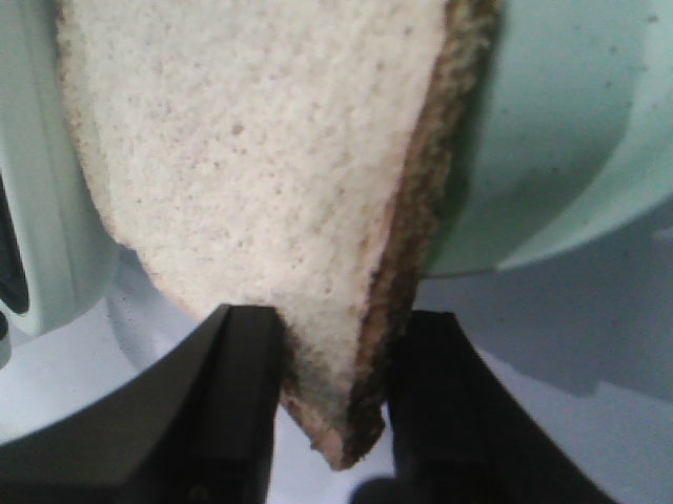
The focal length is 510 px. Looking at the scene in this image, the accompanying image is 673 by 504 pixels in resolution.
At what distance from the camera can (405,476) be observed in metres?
0.084

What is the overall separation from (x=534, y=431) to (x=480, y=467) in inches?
0.45

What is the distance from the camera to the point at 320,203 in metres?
0.102

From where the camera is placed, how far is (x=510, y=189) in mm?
110

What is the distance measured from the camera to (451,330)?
0.347 feet

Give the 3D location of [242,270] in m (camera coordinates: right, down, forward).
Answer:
(-0.023, 0.010, 0.126)

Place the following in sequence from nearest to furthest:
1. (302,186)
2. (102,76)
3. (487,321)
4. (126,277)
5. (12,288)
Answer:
(302,186), (487,321), (102,76), (12,288), (126,277)

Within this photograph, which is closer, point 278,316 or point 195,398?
point 195,398

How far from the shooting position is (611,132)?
0.096 meters

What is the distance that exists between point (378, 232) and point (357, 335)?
0.022 m

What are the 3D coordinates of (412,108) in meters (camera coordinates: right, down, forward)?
(0.012, -0.020, 0.085)

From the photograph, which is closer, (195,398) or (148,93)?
(195,398)

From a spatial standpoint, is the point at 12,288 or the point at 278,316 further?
the point at 12,288

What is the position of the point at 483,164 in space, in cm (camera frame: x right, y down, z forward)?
(3.2, -1.4, 11.2)

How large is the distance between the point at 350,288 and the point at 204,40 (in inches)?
2.65

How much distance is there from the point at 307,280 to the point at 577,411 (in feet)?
0.244

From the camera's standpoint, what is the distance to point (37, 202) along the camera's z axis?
0.585ft

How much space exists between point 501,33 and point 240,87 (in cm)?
5.6

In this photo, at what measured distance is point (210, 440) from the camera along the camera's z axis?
7.6cm

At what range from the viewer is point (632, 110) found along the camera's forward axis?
0.305 feet

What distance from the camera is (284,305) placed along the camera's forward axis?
113mm

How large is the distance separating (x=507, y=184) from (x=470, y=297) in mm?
37

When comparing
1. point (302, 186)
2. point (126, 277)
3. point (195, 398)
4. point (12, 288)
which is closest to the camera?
point (195, 398)
